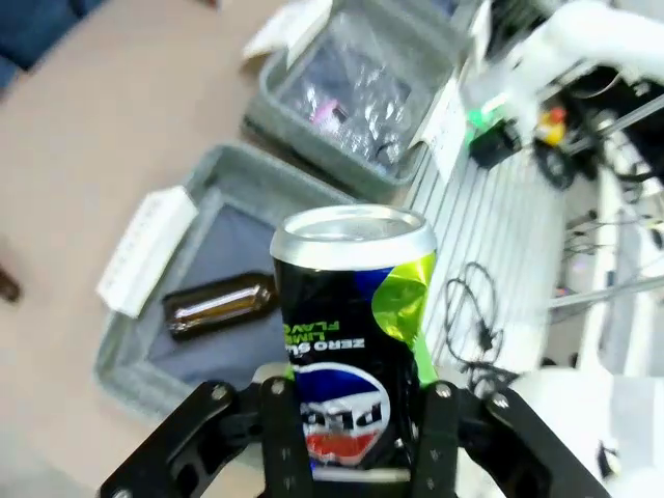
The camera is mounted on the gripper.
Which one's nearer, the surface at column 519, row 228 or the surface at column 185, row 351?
the surface at column 185, row 351
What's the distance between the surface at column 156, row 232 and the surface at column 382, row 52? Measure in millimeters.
approximately 472 mm
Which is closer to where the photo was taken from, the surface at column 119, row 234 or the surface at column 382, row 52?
the surface at column 119, row 234
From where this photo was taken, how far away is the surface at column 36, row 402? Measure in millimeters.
approximately 323 mm
